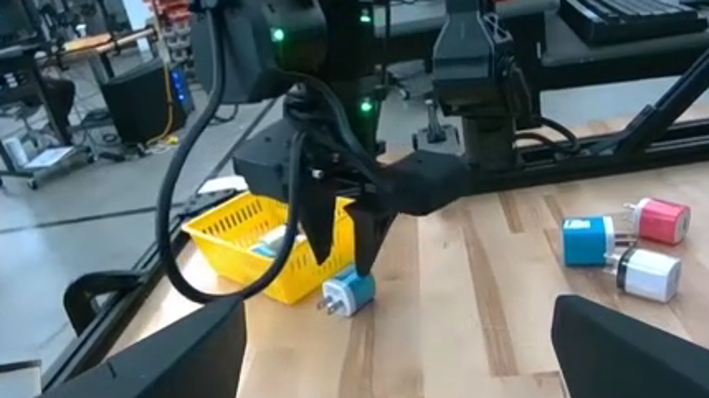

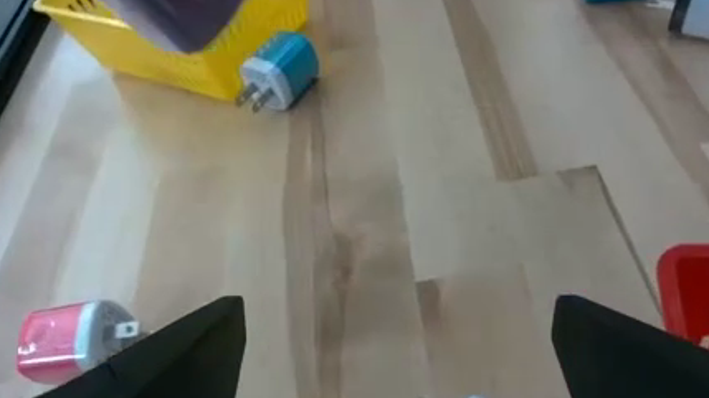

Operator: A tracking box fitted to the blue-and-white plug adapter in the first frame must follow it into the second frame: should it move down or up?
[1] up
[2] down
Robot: 1
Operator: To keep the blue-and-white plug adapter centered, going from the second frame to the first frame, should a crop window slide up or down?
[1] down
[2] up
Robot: 1
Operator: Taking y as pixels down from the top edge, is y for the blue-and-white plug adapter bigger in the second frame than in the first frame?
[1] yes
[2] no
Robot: 2
